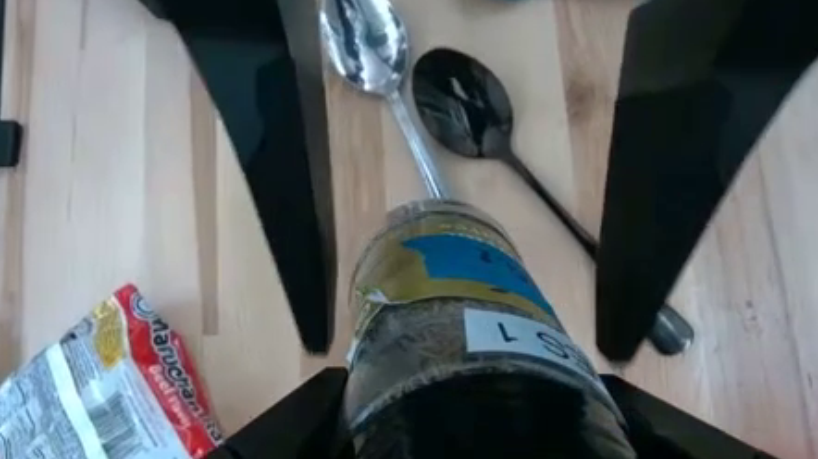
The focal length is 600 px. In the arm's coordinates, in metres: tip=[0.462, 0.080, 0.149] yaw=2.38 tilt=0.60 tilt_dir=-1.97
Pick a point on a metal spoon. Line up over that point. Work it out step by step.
Metal spoon: at (369, 43)
Going straight down, the gripper lands at: (473, 397)
Error right in the picture ≈ -0.066 m
Error up in the picture ≈ 0.168 m
Picture right, in the arm's axes = (cos(yaw), sin(yaw)) = (cos(2.38), sin(2.38)) = (-0.724, 0.690)
Picture up, in the arm's axes = (-sin(yaw), cos(yaw)) = (-0.690, -0.724)
Move = error right × picture right + error up × picture up = -0.066 × (-0.724, 0.690) + 0.168 × (-0.690, -0.724) = (-0.068, -0.167) m
Target = tip + move = (0.462, 0.080) + (-0.068, -0.167) = (0.394, -0.087) m
Length of the move = √((-0.068)² + (-0.167)²) = 0.180 m
Already lined up (within 0.02 m)? 0.180 ≥ 0.02, so no
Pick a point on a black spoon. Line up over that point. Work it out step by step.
Black spoon: at (469, 110)
Going straight down, the gripper lands at: (473, 397)
Error right in the picture ≈ -0.020 m
Error up in the picture ≈ 0.129 m
Picture right, in the arm's axes = (cos(yaw), sin(yaw)) = (cos(2.38), sin(2.38)) = (-0.724, 0.690)
Picture up, in the arm's axes = (-sin(yaw), cos(yaw)) = (-0.690, -0.724)
Move = error right × picture right + error up × picture up = -0.020 × (-0.724, 0.690) + 0.129 × (-0.690, -0.724) = (-0.075, -0.107) m
Target = tip + move = (0.462, 0.080) + (-0.075, -0.107) = (0.387, -0.027) m
Length of the move = √((-0.075)² + (-0.107)²) = 0.131 m
Already lined up (within 0.02 m)? 0.131 ≥ 0.02, so no
